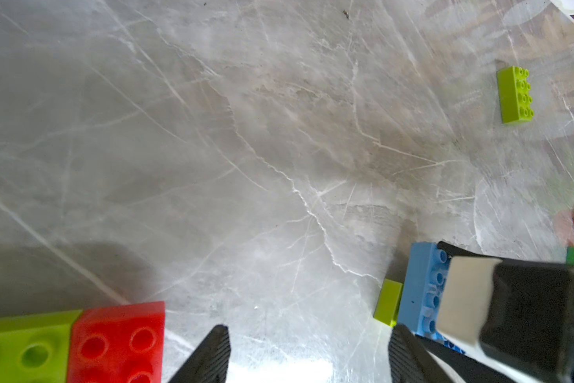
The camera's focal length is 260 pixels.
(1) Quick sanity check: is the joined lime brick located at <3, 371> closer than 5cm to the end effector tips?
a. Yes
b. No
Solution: b
